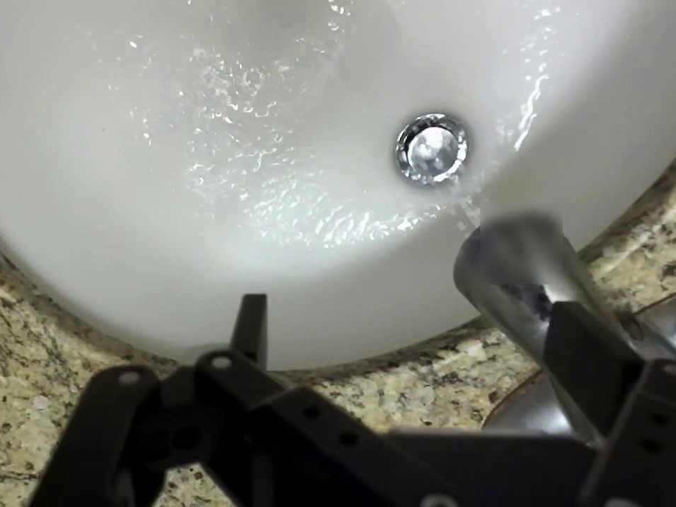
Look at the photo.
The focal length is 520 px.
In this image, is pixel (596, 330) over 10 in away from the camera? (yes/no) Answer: No.
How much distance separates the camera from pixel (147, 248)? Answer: 13.2 in, roughly.
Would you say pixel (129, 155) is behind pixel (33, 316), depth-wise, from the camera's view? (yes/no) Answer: Yes.
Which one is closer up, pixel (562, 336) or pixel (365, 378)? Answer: Pretty sure it's pixel (562, 336).
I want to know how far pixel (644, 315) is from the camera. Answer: I'd say 10.6 in.
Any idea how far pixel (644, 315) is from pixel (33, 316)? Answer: roughly 12.8 in
